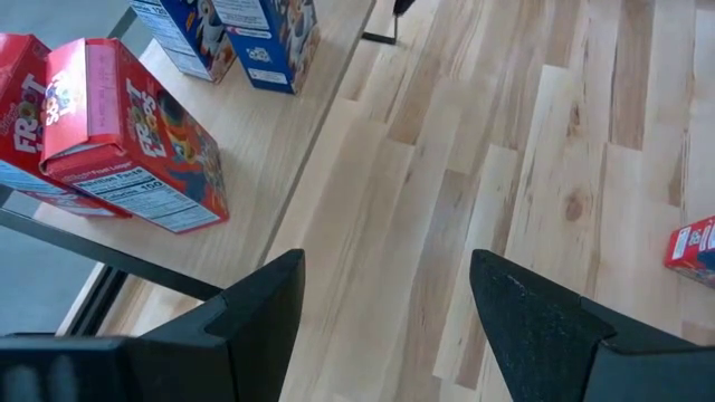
[INFO] sideways and up-down TCP shift to the red boxes at (123, 133): 125 millimetres to the left and 28 millimetres up
[INFO] remaining end effector advance to the red boxes at (123, 133): 79 millimetres
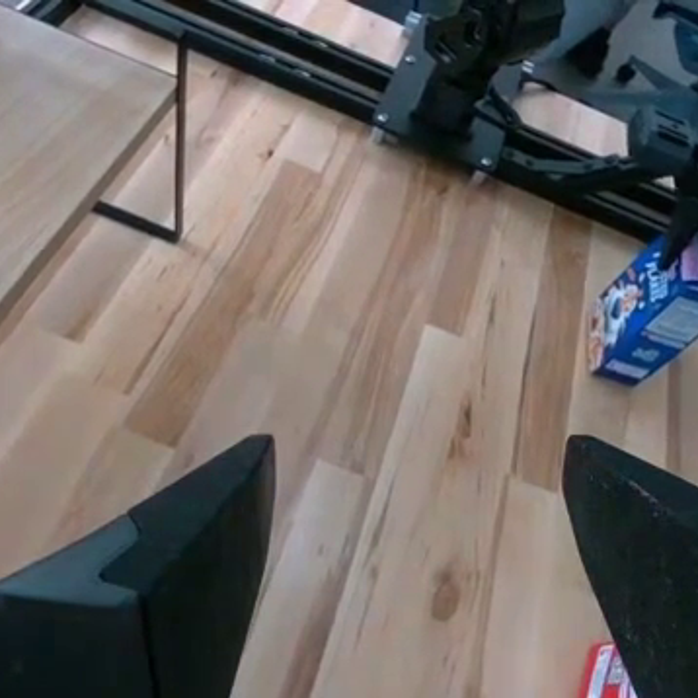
[INFO] remaining end effector advance to the box at (659, 310): 345 millimetres
